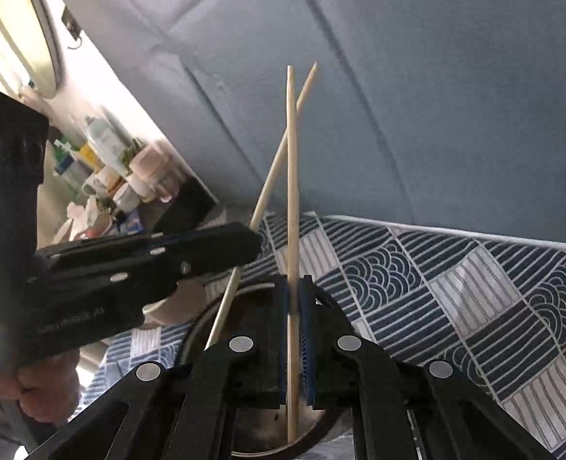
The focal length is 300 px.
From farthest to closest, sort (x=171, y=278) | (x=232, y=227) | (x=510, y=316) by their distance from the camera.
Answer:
(x=510, y=316) > (x=232, y=227) > (x=171, y=278)

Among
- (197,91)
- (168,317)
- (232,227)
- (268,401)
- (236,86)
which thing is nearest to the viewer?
(268,401)

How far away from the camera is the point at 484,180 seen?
21.9 cm

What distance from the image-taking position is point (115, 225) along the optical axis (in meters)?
0.599

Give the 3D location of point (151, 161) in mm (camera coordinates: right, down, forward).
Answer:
(-244, -124, 507)

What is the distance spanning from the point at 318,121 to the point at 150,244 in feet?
0.661

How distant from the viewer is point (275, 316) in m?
0.093

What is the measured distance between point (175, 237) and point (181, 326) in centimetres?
32.7

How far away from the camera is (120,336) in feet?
1.533

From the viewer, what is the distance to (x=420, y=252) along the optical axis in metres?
0.309

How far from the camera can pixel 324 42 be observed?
0.644 ft

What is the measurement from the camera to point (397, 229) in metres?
0.346

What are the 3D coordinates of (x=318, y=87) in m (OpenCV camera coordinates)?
(0.031, -0.124, 0.239)

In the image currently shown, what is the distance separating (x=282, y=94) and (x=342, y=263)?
8.09 inches

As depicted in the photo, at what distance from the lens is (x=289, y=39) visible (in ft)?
0.686

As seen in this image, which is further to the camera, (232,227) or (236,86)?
(236,86)

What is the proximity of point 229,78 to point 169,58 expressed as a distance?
9.5 centimetres

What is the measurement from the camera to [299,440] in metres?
0.105

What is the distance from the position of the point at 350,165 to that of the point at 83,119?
0.598 meters

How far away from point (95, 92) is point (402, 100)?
592mm

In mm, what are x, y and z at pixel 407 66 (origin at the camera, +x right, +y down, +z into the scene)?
(90, -116, 178)

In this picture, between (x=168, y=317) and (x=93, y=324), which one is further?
(x=168, y=317)
